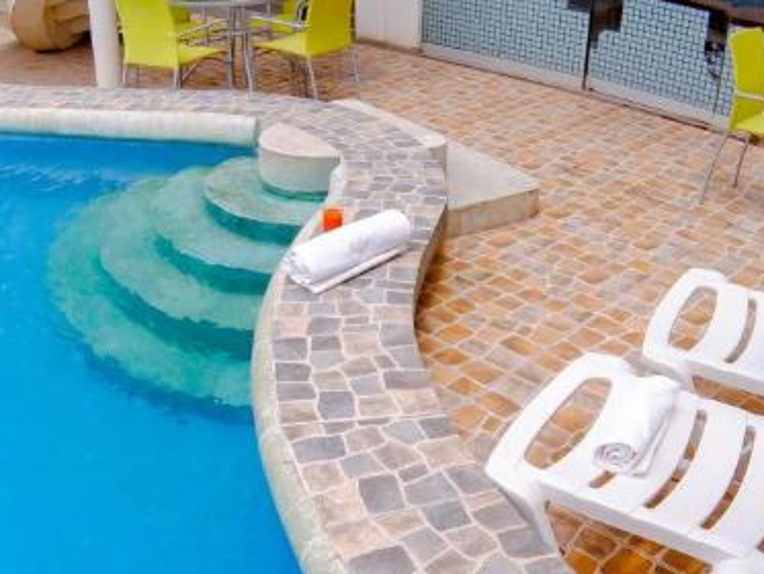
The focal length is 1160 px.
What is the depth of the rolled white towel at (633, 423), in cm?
370.7
